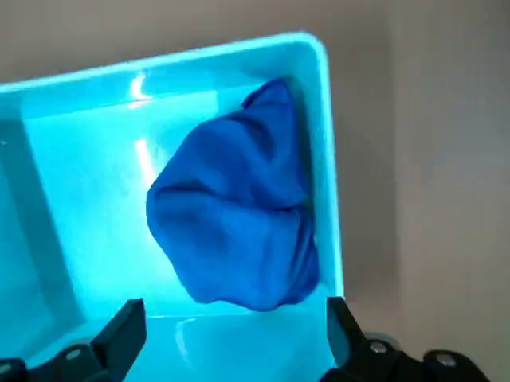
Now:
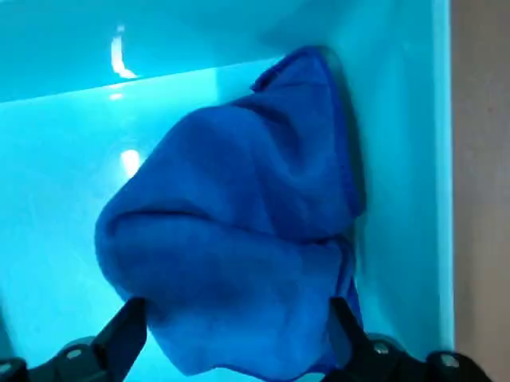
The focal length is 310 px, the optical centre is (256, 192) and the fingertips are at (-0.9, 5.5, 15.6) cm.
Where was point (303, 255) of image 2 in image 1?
[274, 218]
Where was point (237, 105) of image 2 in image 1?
[231, 119]
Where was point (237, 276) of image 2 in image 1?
[231, 231]
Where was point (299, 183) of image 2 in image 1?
[272, 172]
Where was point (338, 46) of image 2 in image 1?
[300, 78]
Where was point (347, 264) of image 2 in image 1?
[306, 225]
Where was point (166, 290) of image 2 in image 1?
[188, 241]
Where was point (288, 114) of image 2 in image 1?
[265, 124]
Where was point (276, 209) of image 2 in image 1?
[256, 188]
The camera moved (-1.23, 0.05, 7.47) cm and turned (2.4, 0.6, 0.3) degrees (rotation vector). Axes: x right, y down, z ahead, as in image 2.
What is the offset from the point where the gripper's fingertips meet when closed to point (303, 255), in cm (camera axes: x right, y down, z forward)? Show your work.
Match in image 1: (274, 218)
Lens distortion: small
With the camera's turn undone = (274, 218) rotated by (-2.4, -0.6, -0.3) degrees = (271, 231)
Parallax in x = 271 − 303 = -32 px
Pixels from centre = 271 − 256 = 15 px
Depth = (focal length × move right − pixels from centre × move ahead) / parallax = (310 × (-1.23) − 15 × 7.47) / (-32) = (-381.3 − 112.05) / (-32) = -493.35 / (-32) = 15.4 cm
Right of the camera = (x − centre x) × depth / focal length = (303 − 256) × 15.4 / 310 = 2.3 cm
Down from the camera = (y − centre y) × depth / focal length = (255 − 192) × 15.4 / 310 = 3.1 cm
Offset = (right, down, depth) − fingertips = (2.3, 3.1, 15.4) − (-0.9, 5.5, 15.6) = (3.2, -2.4, -0.2) cm
If I closed now, would that point be between the fingertips? no
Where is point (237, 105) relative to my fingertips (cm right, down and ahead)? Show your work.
Match in image 1: (231, 119)
Lens distortion: small
With the camera's turn undone = (231, 119) rotated by (-2.4, -0.6, -0.3) degrees = (228, 133)
Parallax in y = 133 − 105 = 28 px
Pixels from centre = 133 − 192 = -59 px
Depth = (focal length × move down − pixels from centre × move ahead) / parallax = (310 × 0.05 − (-59) × 7.47) / 28 = (15.5 − (-440.73)) / 28 = 456.23 / 28 = 16.3 cm
Right of the camera = (x − centre x) × depth / focal length = (237 − 256) × 16.3 / 310 = -1.0 cm
Down from the camera = (y − centre y) × depth / focal length = (105 − 192) × 16.3 / 310 = -4.6 cm
Offset = (right, down, depth) − fingertips = (-1.0, -4.6, 16.3) − (-0.9, 5.5, 15.6) = (-0.1, -10.1, 0.7) cm
If I closed now, would that point be between the fingertips? no
